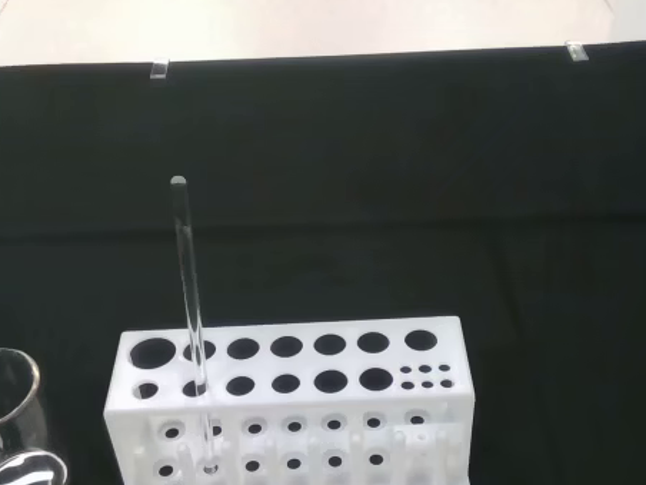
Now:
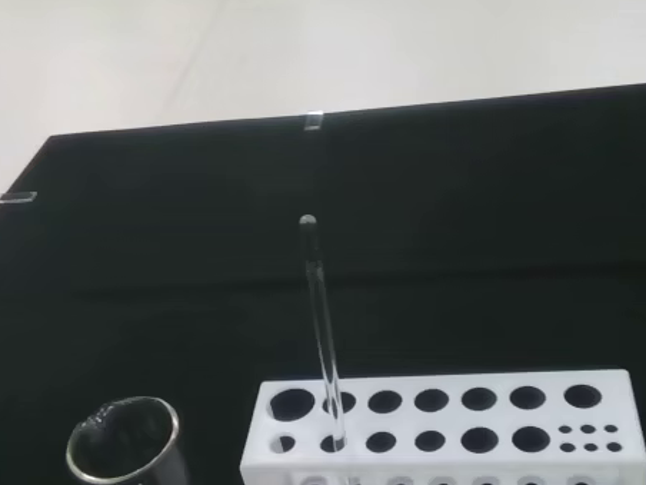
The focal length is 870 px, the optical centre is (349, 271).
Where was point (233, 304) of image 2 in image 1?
[83, 254]
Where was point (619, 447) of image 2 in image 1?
[451, 383]
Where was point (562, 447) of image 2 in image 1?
[402, 385]
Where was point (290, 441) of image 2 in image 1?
[153, 387]
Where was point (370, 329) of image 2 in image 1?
[223, 280]
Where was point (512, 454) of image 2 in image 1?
[359, 393]
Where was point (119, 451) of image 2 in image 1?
out of view
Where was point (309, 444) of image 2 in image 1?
[171, 389]
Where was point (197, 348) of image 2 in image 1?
[48, 299]
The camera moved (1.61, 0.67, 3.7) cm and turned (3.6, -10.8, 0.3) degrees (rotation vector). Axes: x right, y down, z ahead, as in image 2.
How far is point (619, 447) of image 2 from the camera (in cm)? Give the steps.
In image 1: (451, 383)
Lens distortion: small
With the camera's turn undone = (451, 383) rotated by (-3.6, 10.8, -0.3) degrees = (626, 444)
Shift in x = 626 − 619 = 7 px, too small to triangulate
Depth ≈ 47.9 cm
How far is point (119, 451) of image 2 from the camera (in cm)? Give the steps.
In image 1: out of view, so can't triangulate
Depth ≈ 55.6 cm
